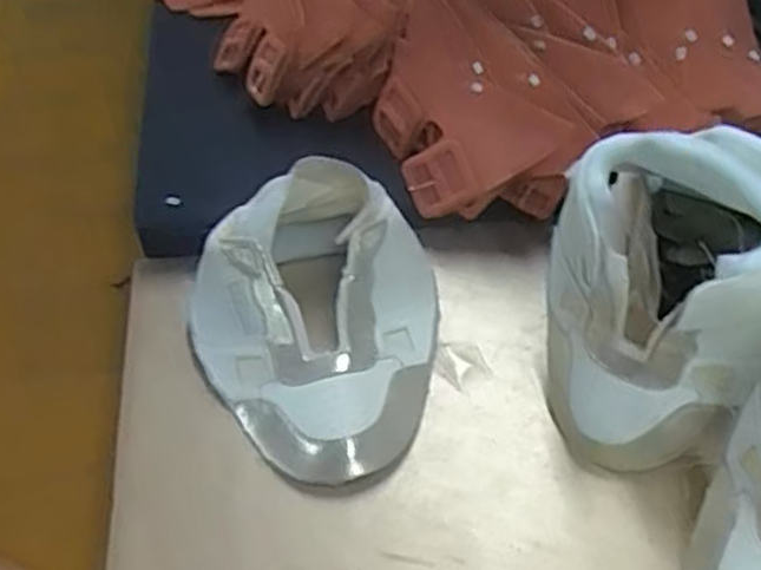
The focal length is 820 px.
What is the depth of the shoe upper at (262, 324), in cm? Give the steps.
Endpoints: (312, 155), (312, 484)
Real size: about 21.0 cm
Size in the image = 484 - 155 = 329 px
Distance from the camera = focal length * real size / size in the image = 820 * 21.0 / 329 = 52.3 cm
